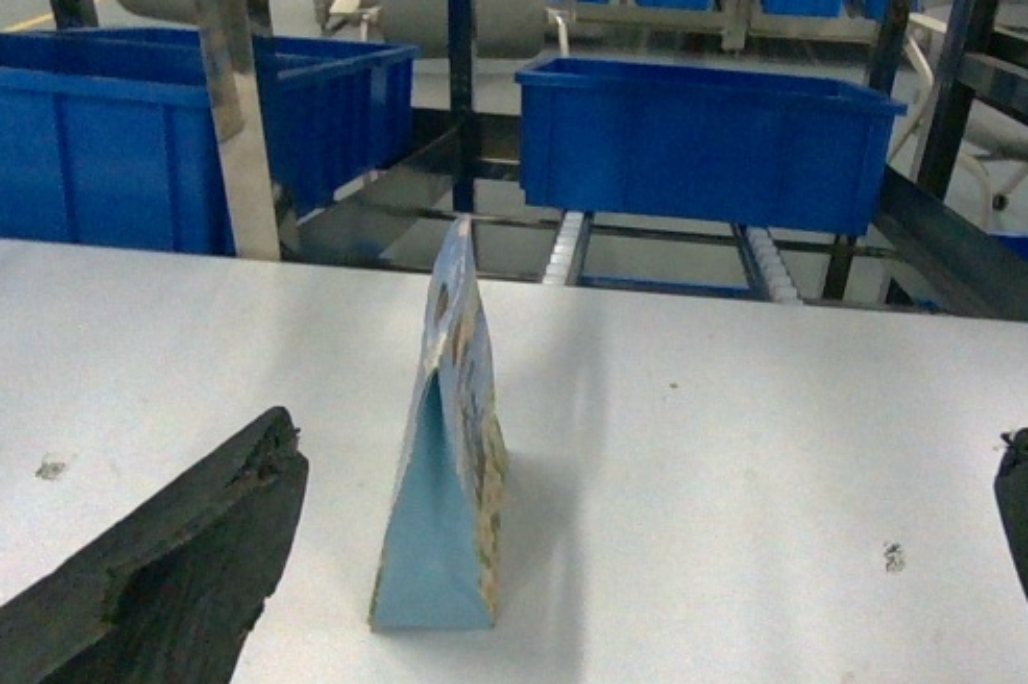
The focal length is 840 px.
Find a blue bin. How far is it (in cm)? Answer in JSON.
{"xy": [622, 136], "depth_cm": 101.0}
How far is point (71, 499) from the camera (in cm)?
44.1
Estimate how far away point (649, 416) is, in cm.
51.5
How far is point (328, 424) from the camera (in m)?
0.499
